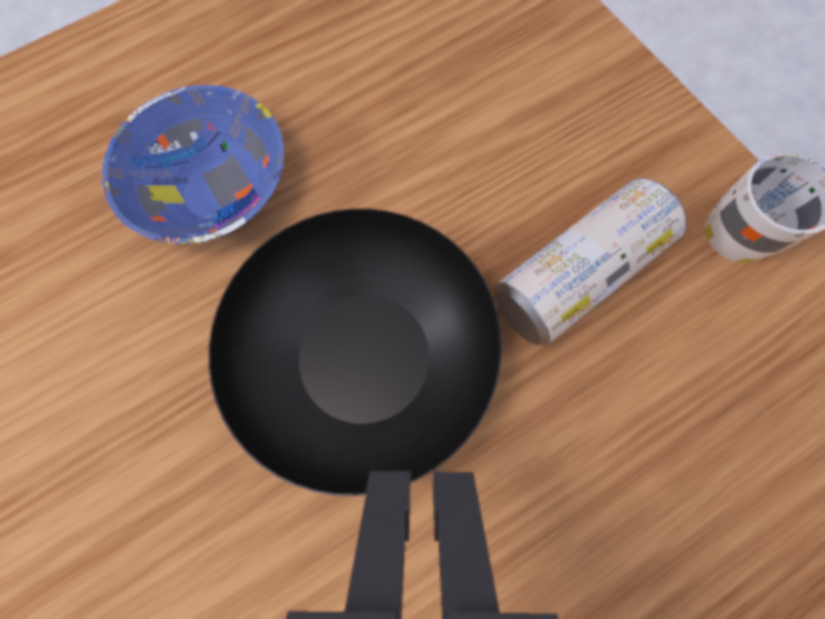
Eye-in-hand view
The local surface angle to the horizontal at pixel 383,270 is 35°.
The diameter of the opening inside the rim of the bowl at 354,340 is 7 inches.
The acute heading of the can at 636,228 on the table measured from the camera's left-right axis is 38°.
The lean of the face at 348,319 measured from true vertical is 90°.
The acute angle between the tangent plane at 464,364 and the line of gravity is 50°.
